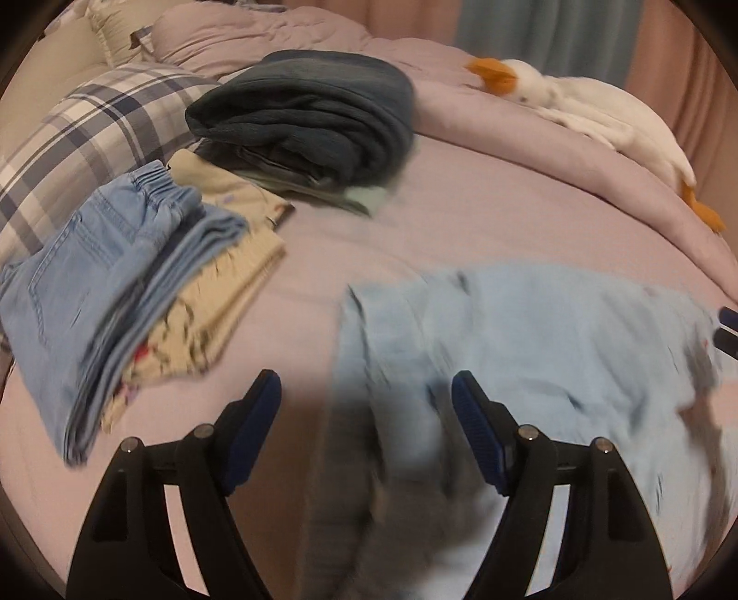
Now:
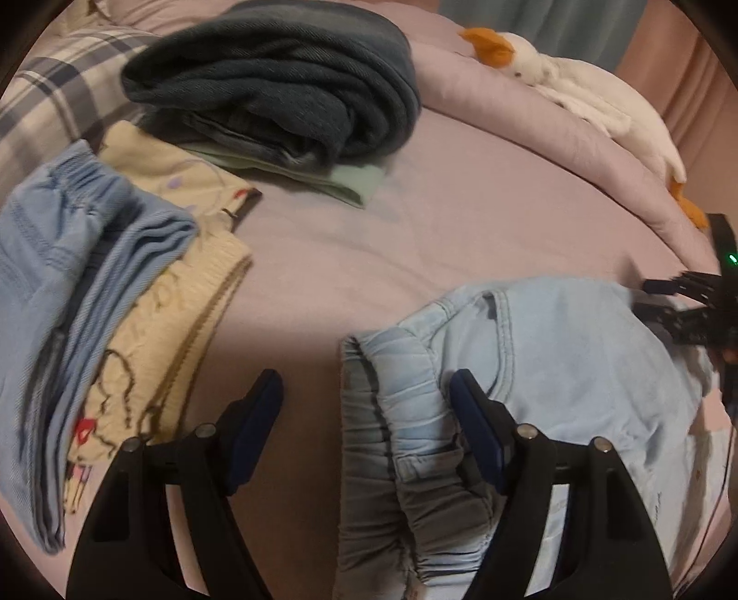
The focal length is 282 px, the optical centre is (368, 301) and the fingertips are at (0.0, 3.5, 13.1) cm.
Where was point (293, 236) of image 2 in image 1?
[316, 237]
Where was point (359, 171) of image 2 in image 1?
[367, 191]
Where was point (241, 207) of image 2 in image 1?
[279, 217]
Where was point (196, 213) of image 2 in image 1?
[247, 217]
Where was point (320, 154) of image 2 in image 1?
[335, 179]
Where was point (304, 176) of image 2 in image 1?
[325, 195]
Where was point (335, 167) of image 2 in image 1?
[348, 188]
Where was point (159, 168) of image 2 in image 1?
[216, 187]
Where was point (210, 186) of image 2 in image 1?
[256, 201]
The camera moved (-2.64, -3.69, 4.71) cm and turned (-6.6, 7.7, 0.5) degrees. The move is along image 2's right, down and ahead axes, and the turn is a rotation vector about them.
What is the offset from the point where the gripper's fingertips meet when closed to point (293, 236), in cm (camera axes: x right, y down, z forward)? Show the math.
Match in image 1: (316, 237)
Lens distortion: small
Without the rotation = (316, 237) rotated by (6.6, -7.7, -0.5) degrees = (272, 199)
Disparity in y = 199 - 236 = -37 px
Pixels from centre = 199 - 301 = -102 px
Depth = (focal length · move down - pixels from centre · move ahead) / disparity = (282 · (-3.69) - (-102) · 4.71) / (-37) = (-1040.58 - (-480.42)) / (-37) = -560.16 / (-37) = 15.1 cm
Right of the camera ≈ -4.2 cm
Down from the camera ≈ -3.7 cm
From the fingertips = (right, down, depth) - fingertips = (-4.2, -3.7, 15.1) - (0.0, 3.5, 13.1) = (-4.2, -7.2, 2.0) cm
Between the fingers? no
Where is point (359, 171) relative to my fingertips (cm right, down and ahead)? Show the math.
Match in image 1: (367, 191)
Lens distortion: small
Without the rotation = (367, 191) rotated by (6.6, -7.7, -0.5) degrees = (327, 150)
Disparity in x = 327 - 359 = -32 px
Pixels from centre = 327 - 368 = -41 px
Depth = (focal length · move right - pixels from centre · move ahead) / disparity = (282 · (-2.64) - (-41) · 4.71) / (-32) = (-744.48 - (-193.11)) / (-32) = -551.37 / (-32) = 17.2 cm
Right of the camera ≈ -0.6 cm
Down from the camera ≈ -8.6 cm
From the fingertips = (right, down, depth) - fingertips = (-0.6, -8.6, 17.2) - (0.0, 3.5, 13.1) = (-0.6, -12.1, 4.1) cm
Between the fingers? no
